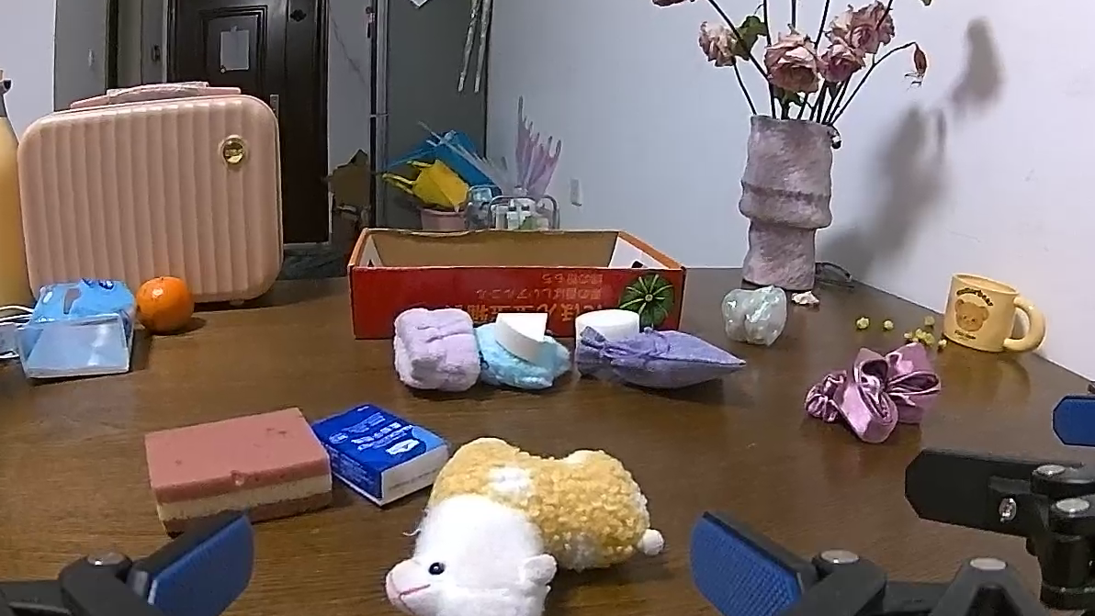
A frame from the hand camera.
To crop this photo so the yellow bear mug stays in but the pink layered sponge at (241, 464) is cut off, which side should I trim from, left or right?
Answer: left
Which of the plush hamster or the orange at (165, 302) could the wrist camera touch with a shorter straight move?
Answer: the plush hamster
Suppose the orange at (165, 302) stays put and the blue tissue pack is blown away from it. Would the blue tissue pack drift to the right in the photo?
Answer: yes
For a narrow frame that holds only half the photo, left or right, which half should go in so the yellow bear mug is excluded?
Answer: left
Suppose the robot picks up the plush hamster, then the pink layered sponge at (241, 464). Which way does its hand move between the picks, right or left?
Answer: left
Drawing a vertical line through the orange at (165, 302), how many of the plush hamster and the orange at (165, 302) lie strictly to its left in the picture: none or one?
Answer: none
